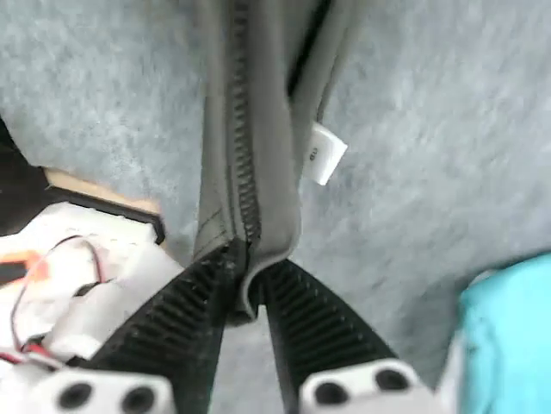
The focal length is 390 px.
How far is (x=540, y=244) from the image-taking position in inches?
9.36

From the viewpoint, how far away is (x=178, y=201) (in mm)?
216

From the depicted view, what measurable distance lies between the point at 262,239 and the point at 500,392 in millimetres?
167

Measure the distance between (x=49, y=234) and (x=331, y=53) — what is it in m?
0.165

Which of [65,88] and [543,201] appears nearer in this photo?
[65,88]

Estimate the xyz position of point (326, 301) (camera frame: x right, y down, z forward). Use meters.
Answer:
(0.015, 0.026, 0.104)

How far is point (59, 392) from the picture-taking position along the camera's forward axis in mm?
72

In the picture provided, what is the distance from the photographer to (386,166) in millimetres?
212

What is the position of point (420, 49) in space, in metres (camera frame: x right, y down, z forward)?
(0.072, -0.073, 0.189)

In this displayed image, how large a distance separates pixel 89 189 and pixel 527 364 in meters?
0.253

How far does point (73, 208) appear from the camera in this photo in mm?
209

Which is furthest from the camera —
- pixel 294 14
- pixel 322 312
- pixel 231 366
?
pixel 231 366

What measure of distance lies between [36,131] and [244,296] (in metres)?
0.138

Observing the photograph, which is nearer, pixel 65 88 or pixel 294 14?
pixel 294 14

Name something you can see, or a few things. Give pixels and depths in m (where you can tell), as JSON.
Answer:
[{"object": "shirt", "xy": [250, 129]}, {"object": "white care tag", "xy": [323, 155], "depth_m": 0.171}]

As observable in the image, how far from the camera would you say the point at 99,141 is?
199 millimetres

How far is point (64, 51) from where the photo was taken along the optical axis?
17.9 cm

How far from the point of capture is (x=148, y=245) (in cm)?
19.5
